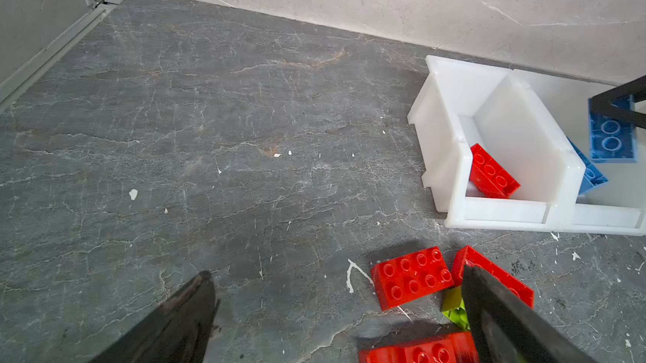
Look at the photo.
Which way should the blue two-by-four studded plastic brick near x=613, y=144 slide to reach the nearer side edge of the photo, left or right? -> right
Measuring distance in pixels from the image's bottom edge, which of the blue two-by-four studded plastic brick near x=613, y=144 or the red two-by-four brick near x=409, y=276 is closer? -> the red two-by-four brick
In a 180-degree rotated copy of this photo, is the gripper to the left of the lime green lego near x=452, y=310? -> no
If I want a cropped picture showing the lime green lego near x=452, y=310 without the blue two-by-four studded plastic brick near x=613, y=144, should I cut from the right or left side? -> right
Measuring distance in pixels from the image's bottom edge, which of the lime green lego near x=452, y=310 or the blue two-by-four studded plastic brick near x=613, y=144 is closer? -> the lime green lego
